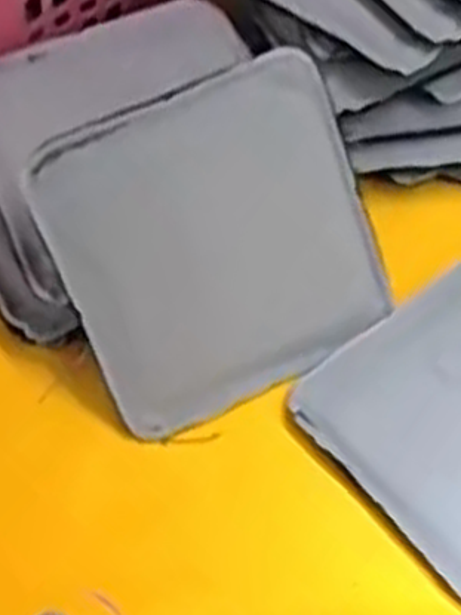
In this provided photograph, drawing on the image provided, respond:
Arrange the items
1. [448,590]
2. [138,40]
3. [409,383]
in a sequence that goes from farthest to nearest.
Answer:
[138,40] → [409,383] → [448,590]

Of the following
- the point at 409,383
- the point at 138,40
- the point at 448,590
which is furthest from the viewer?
the point at 138,40

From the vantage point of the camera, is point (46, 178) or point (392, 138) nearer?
point (46, 178)

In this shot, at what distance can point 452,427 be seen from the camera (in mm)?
466

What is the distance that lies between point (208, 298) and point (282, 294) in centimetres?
3.2

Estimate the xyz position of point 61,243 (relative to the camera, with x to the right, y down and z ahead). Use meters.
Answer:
(-0.066, -0.024, 0.456)

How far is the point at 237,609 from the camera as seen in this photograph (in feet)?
1.502

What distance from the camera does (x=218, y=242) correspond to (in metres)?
0.472

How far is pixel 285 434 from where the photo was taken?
47.2 centimetres

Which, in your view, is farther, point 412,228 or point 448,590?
point 412,228

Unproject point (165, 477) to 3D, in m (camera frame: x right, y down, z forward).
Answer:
(-0.028, 0.072, 0.479)

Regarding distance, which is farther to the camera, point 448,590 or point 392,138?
point 392,138

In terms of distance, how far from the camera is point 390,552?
0.445 meters

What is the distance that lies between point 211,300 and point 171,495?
8.4 cm

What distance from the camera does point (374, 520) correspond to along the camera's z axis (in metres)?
0.452

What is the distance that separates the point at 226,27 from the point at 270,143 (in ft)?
0.307

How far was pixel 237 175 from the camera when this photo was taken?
46.8 centimetres

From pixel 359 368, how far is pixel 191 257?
85 mm

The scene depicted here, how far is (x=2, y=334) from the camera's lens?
0.499 meters

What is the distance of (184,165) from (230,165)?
0.019 meters

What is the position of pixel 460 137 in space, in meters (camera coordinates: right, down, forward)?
(0.105, -0.077, 0.526)

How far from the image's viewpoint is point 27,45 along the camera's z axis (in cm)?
54.9

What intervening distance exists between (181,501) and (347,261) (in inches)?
4.89
